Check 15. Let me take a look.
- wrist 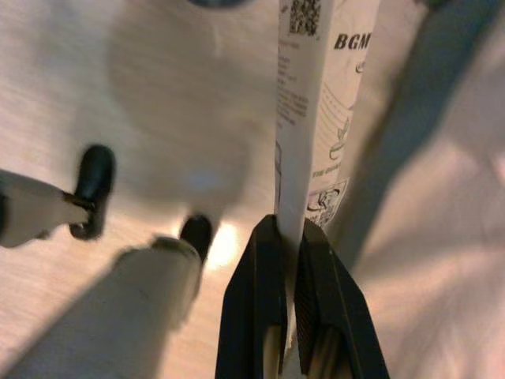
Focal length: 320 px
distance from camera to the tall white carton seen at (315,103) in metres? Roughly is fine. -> 0.07 m
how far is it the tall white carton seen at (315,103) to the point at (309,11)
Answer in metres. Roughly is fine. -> 0.02 m
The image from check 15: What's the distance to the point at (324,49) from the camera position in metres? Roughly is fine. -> 0.06 m
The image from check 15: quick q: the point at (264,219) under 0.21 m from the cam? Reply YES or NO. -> YES
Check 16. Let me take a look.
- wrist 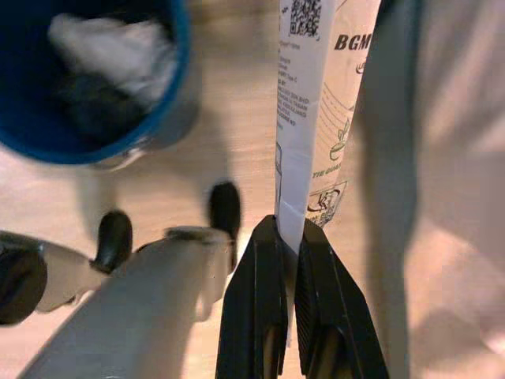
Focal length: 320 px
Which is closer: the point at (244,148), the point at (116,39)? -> the point at (116,39)
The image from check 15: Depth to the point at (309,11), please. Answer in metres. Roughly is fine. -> 0.06 m
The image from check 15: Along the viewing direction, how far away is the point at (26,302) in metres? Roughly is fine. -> 0.63 m
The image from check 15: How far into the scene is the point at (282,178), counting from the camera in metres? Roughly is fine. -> 0.08 m
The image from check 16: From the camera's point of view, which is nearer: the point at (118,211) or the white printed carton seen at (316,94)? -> the white printed carton seen at (316,94)
